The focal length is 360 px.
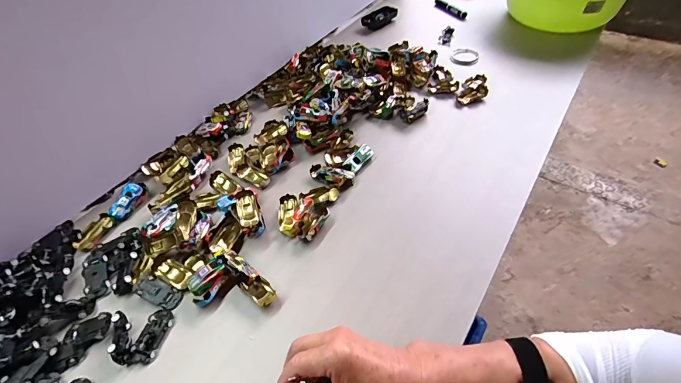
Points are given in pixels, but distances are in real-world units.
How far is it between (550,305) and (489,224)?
87.3 centimetres

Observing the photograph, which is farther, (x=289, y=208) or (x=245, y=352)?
(x=289, y=208)

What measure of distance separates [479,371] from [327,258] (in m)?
0.252

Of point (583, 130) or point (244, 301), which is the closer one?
point (244, 301)

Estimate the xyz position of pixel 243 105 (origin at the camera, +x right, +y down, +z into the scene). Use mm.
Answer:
(-201, -177, 747)

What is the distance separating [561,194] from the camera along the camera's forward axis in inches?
57.81

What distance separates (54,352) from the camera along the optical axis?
42.6 cm

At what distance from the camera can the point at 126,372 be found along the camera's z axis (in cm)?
42.5

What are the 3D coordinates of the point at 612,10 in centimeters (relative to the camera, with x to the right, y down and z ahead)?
(61.6, -40.9, 82.0)

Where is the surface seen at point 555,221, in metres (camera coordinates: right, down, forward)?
(0.825, 0.113, 1.386)

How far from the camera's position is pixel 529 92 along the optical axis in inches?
27.24

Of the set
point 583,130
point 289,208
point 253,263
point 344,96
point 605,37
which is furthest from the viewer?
point 605,37

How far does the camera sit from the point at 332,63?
77.4cm

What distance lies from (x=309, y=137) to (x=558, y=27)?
69.4 centimetres

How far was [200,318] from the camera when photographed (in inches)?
18.19

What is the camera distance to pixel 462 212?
569mm

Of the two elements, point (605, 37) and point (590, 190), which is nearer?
point (590, 190)

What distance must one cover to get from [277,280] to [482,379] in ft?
0.924

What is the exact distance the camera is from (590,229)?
1.363 meters

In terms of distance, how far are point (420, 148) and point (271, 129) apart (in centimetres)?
27.6

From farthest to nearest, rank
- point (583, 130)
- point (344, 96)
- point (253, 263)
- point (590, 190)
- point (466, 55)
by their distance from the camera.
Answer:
point (583, 130) > point (590, 190) > point (466, 55) > point (344, 96) > point (253, 263)

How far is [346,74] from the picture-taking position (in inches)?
29.66

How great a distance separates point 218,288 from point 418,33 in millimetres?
793
